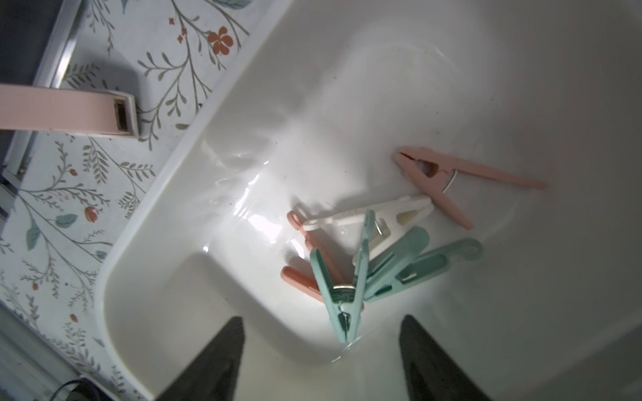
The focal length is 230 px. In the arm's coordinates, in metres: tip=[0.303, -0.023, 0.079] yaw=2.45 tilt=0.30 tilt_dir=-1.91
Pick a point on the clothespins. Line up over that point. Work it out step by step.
Clothespins: pixel (361, 264)
Spot straight below the gripper: (327, 277)
Gap right in the picture ≈ 0.019 m
Gap up in the picture ≈ 0.008 m
Picture right, in the arm's axes = (cos(yaw), sin(yaw)) = (cos(2.45), sin(2.45)) = (-0.770, 0.638)
Picture up, in the arm's axes = (-sin(yaw), cos(yaw)) = (-0.638, -0.770)
Move = gap right × picture right + gap up × picture up = 0.019 × (-0.770, 0.638) + 0.008 × (-0.638, -0.770) = (-0.020, 0.006) m
Goal = tip + move = (0.303, -0.023) + (-0.020, 0.006) = (0.283, -0.017) m
Length of the move = √((-0.020)² + 0.006²) = 0.021 m
Lined up before the move (within 0.02 m)? 0.021 ≥ 0.02, so no
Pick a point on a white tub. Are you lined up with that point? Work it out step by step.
White tub: pixel (347, 86)
Spot straight below the gripper: (327, 277)
Gap right in the picture ≈ 0.010 m
Gap up in the picture ≈ 0.104 m
Picture right, in the arm's axes = (cos(yaw), sin(yaw)) = (cos(2.45), sin(2.45)) = (-0.770, 0.638)
Picture up, in the arm's axes = (-sin(yaw), cos(yaw)) = (-0.638, -0.770)
Move = gap right × picture right + gap up × picture up = 0.010 × (-0.770, 0.638) + 0.104 × (-0.638, -0.770) = (-0.074, -0.074) m
Goal = tip + move = (0.303, -0.023) + (-0.074, -0.074) = (0.229, -0.097) m
Length of the move = √((-0.074)² + (-0.074)²) = 0.105 m
Lined up (within 0.02 m)? 0.105 ≥ 0.02, so no
